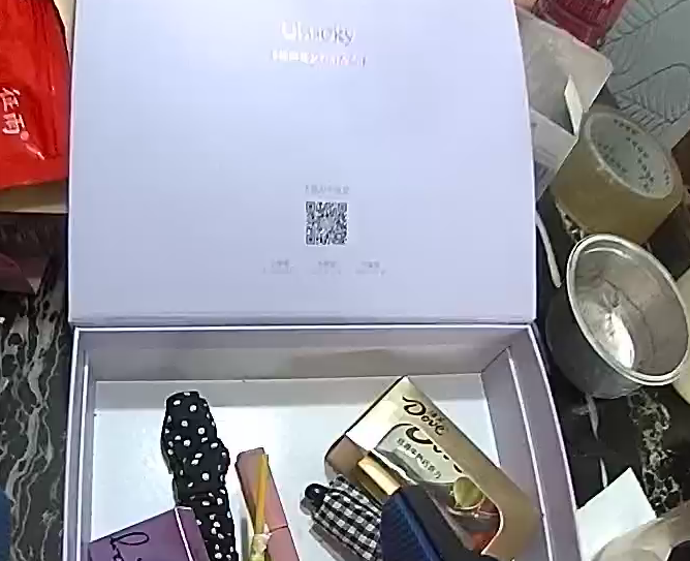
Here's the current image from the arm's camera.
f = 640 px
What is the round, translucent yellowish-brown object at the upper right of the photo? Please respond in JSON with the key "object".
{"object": "roll of adhesive tape"}
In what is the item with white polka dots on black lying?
In the open gift box
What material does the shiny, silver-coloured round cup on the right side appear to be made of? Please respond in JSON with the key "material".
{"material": "metal"}
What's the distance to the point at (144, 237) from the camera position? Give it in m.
0.256
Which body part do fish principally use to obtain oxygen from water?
Fish principally use their gills to obtain oxygen from water.
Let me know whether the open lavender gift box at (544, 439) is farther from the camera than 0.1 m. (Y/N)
Y
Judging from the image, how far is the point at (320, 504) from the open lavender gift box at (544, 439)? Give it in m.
0.113
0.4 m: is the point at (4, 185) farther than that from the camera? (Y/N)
N
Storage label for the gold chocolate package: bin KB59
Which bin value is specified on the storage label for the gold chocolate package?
KB59
